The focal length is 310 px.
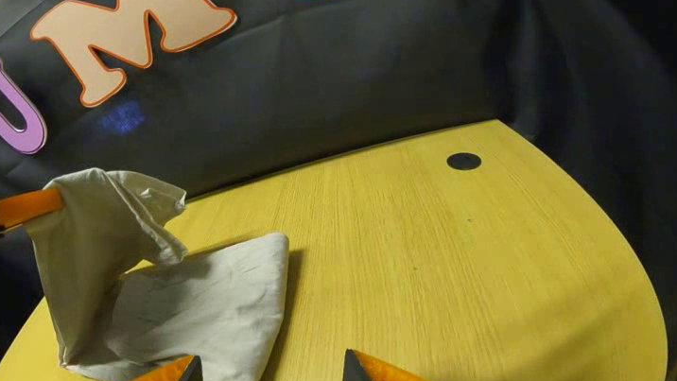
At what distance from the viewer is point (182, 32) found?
0.426 m

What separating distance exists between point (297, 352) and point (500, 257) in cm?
25.1

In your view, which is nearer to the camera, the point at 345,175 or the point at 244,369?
the point at 244,369

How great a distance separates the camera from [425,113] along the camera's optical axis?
601 millimetres

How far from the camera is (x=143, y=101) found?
489 millimetres

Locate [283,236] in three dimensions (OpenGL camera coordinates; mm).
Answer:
(-69, -66, -371)

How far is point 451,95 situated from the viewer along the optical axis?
0.576m

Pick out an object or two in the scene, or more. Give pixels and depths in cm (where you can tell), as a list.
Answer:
- yellow wooden table (462, 284): 28.9 cm
- off-white trousers (199, 311)

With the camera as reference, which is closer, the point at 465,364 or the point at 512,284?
the point at 465,364

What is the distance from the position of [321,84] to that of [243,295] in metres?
0.433

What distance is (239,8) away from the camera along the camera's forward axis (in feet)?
1.394

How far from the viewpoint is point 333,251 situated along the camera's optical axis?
0.385 meters

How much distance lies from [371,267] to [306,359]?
142 millimetres

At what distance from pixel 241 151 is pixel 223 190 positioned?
0.131 meters

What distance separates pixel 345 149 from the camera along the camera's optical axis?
63.6 centimetres

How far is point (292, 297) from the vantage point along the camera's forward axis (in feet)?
1.076

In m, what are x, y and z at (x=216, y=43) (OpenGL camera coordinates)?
(-0.196, 0.310, -0.459)

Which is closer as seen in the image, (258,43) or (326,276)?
(326,276)
